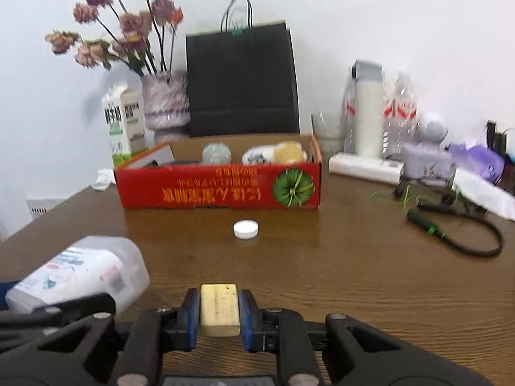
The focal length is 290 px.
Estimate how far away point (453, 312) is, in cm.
19.4
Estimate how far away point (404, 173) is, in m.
0.484
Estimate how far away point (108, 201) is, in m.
0.537
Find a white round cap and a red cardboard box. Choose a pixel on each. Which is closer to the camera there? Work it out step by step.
White round cap: at (246, 230), depth ≈ 35.5 cm
Red cardboard box: at (237, 186), depth ≈ 41.3 cm
Depths: 35.5 < 41.3
Answer: white round cap
